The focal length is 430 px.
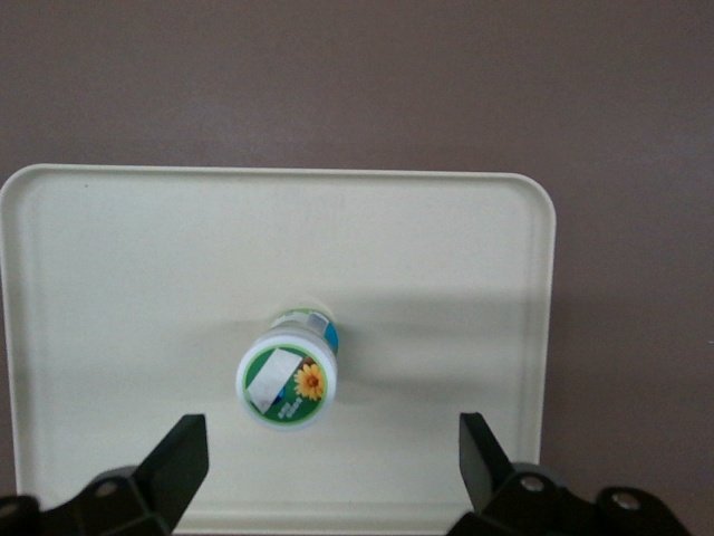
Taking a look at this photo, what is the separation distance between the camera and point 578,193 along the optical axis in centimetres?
31.0

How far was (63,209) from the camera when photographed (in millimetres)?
302

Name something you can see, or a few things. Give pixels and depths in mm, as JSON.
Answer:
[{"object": "tray", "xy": [134, 246], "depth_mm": 305}]

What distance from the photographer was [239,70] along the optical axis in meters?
0.30

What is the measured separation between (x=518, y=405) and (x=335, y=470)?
5.81 inches

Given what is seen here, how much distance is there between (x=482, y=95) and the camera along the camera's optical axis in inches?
11.85

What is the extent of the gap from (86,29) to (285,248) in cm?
20.1

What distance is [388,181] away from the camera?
30.4 cm

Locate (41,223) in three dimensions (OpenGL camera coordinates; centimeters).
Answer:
(-22.8, 3.2, -30.2)

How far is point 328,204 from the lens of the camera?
0.30m

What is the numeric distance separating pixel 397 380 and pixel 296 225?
136 millimetres

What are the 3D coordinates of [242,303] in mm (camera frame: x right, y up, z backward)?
(-87, -25, -311)

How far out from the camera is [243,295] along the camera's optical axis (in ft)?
1.02

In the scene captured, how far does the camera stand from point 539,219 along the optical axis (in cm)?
30.7

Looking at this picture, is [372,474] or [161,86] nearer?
[161,86]

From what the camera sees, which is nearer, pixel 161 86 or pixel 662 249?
pixel 161 86

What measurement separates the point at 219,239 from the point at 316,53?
0.15 m

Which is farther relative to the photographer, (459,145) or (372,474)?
(372,474)
